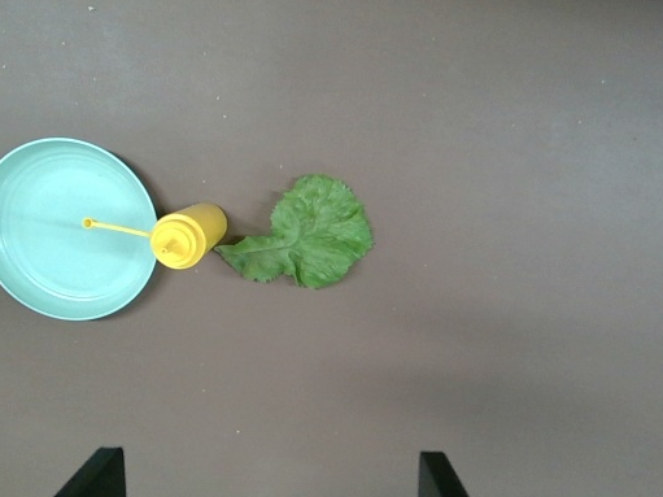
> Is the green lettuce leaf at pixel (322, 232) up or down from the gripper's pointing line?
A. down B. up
B.
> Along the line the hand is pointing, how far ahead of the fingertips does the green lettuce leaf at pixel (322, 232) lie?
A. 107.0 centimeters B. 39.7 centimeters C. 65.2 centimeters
B.
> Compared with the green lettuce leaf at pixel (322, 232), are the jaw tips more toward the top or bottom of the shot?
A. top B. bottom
B.
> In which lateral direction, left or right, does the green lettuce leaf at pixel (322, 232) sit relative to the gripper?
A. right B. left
A.
